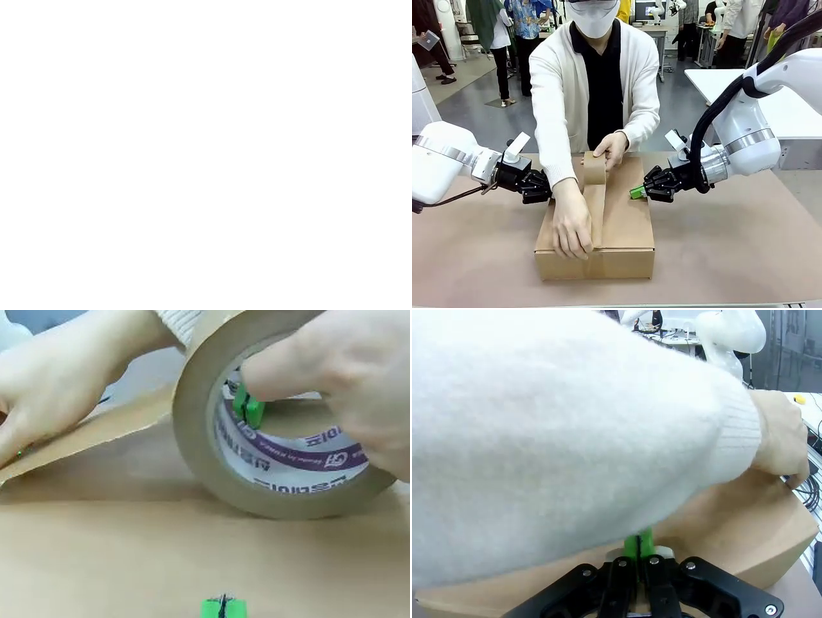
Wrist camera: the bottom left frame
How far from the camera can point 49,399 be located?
0.232m

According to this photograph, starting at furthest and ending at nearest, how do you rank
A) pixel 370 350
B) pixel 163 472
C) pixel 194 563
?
pixel 163 472
pixel 194 563
pixel 370 350

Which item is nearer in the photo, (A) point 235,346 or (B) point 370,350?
(B) point 370,350

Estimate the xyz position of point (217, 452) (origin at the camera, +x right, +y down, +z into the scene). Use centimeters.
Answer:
(0.6, -0.5, 20.1)

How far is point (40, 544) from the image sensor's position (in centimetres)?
21.6

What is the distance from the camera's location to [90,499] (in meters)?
0.243

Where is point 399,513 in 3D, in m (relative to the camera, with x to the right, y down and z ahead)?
(0.102, 0.025, 0.208)

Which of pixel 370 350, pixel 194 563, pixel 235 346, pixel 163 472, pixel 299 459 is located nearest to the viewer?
pixel 370 350

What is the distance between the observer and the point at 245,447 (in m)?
0.221

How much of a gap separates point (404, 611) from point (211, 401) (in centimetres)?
12.3

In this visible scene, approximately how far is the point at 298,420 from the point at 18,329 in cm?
49.5

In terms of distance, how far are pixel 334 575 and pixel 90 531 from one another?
4.96 inches

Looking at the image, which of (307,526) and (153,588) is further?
(307,526)

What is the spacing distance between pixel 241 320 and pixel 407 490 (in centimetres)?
13.5

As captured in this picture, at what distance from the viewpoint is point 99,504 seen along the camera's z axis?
0.784 ft

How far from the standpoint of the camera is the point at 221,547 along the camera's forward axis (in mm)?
202

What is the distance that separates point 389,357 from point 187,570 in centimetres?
12.6

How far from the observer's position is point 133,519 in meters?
0.225

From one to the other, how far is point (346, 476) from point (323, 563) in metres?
0.046

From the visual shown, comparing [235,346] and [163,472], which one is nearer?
[235,346]

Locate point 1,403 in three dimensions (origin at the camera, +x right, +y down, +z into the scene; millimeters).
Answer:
(-121, -38, 236)

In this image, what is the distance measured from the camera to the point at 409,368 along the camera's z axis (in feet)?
0.404

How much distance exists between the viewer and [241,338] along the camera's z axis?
0.554ft
